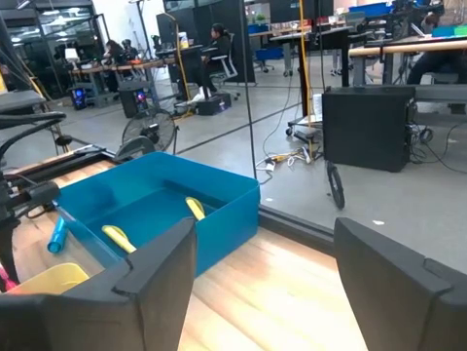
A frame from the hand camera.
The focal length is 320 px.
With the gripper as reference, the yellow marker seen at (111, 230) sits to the left.
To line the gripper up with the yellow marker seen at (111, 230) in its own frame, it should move 0.183 metres to the left and 0.162 metres down.
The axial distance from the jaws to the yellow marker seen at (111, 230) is 0.282 metres.
